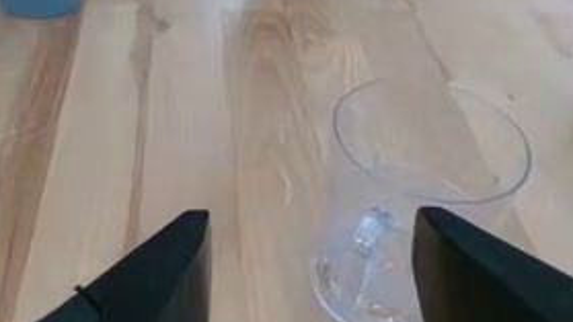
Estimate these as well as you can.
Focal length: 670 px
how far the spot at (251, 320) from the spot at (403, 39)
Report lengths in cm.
Approx. 25.5 centimeters.
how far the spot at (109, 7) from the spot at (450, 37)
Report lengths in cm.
Approx. 23.9 centimeters.
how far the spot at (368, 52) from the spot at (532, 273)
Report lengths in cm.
Approx. 37.1 centimeters.
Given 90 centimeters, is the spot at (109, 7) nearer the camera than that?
Yes.
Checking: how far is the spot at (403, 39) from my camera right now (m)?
Approx. 0.459 meters.
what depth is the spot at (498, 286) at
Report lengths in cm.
Approx. 7.9 centimeters.
